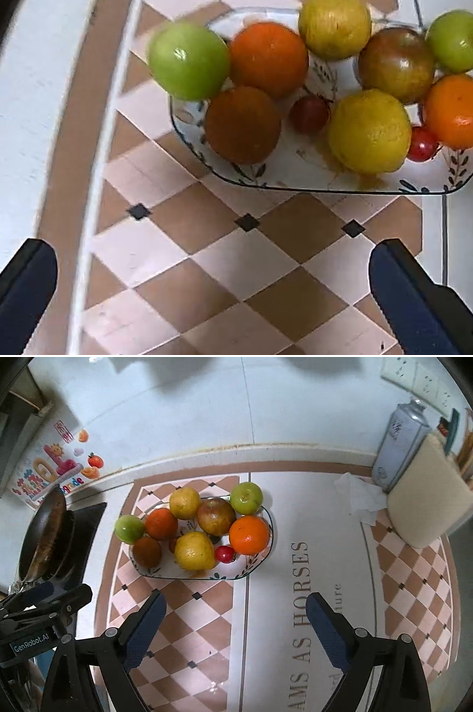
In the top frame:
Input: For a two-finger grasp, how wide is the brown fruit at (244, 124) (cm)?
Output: 5.4 cm
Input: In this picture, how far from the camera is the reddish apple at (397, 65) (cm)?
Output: 28.2 cm
